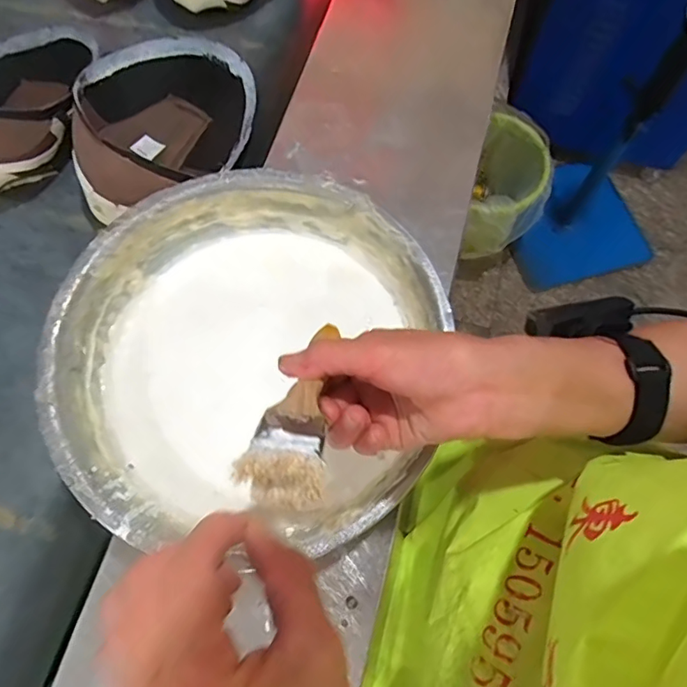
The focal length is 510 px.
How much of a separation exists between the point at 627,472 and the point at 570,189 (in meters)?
1.222

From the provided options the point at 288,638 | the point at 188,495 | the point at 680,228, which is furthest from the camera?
the point at 680,228

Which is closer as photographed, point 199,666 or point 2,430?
point 199,666

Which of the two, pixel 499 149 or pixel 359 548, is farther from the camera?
pixel 499 149

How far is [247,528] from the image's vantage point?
0.211 m

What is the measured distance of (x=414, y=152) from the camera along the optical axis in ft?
2.005

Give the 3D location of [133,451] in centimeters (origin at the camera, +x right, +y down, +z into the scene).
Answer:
(-18.1, 9.2, 43.7)

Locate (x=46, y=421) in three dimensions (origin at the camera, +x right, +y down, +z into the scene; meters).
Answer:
(-0.229, 0.060, 0.391)

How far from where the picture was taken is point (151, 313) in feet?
1.601

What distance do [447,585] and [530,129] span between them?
1.041 m

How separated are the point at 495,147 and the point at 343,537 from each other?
1.103 m

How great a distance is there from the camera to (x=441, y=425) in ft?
0.936

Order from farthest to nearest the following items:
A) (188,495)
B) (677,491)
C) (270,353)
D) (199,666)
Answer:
1. (270,353)
2. (188,495)
3. (677,491)
4. (199,666)

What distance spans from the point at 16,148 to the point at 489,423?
579 millimetres

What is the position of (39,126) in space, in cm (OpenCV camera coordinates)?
(-33.6, -24.0, 56.1)

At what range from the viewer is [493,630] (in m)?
0.311

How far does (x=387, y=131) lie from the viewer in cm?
60.1

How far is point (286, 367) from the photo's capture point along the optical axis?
11.57 inches

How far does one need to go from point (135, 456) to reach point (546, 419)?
33.2 centimetres

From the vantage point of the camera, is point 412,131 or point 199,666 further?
point 412,131

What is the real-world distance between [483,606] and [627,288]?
1.162m

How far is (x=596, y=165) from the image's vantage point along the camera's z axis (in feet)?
4.337

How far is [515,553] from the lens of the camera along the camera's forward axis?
1.109 feet
